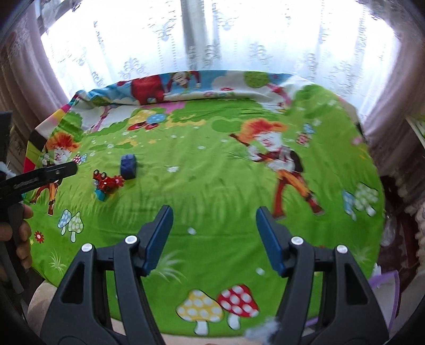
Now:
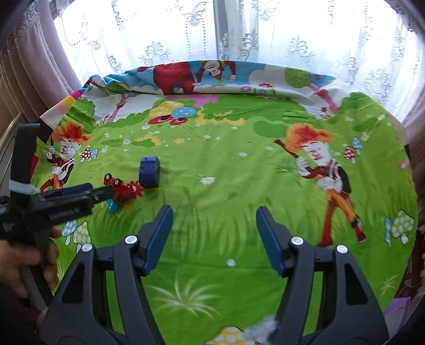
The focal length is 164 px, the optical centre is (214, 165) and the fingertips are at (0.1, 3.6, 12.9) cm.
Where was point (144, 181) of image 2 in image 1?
[124, 174]
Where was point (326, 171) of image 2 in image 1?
[277, 155]
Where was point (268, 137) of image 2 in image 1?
[224, 132]
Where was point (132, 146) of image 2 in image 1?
[114, 149]
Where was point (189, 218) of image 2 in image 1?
[158, 198]
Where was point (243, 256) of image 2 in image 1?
[201, 225]
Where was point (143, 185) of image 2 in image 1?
[124, 177]
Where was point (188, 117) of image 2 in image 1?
[159, 122]
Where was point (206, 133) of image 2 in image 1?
[173, 133]
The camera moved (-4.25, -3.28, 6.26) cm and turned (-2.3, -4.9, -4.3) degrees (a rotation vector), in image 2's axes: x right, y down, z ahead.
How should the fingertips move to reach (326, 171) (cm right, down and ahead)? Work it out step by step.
In image 1: (277, 155)
Lens distortion: too large to triangulate
Depth by eye ≈ 24.2 cm
Right of the camera ≈ 19.9 cm
Down from the camera ≈ 1.0 cm
Offset = (right, down, depth) - fingertips = (19.9, 1.0, 24.2) - (0.1, 3.6, 12.9) = (19.8, -2.6, 11.3) cm
Would the fingertips close on that exact spot? no
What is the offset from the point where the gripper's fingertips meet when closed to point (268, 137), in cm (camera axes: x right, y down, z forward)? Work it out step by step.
In image 1: (224, 132)
Lens distortion: too large to triangulate
Depth by eye ≈ 29.6 cm
Right of the camera ≈ 10.2 cm
Down from the camera ≈ -5.4 cm
Offset = (right, down, depth) - fingertips = (10.2, -5.4, 29.6) - (0.1, 3.6, 12.9) = (10.1, -9.0, 16.7) cm
Would the fingertips close on that exact spot? no
